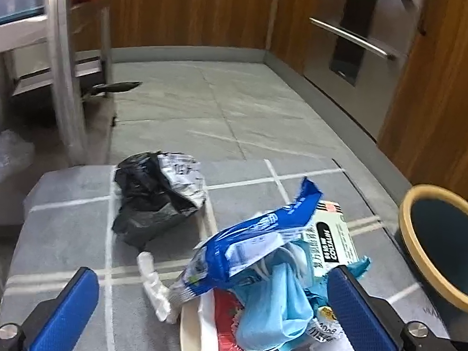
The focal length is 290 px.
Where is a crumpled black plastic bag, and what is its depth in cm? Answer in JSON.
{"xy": [149, 204], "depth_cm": 32.3}
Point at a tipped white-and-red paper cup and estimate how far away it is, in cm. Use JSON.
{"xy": [211, 340], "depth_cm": 20.7}
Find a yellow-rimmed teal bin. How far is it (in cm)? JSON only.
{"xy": [452, 251], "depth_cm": 42.3}
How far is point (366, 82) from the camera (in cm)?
85.2
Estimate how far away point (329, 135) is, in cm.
106.3
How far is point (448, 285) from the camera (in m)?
0.262
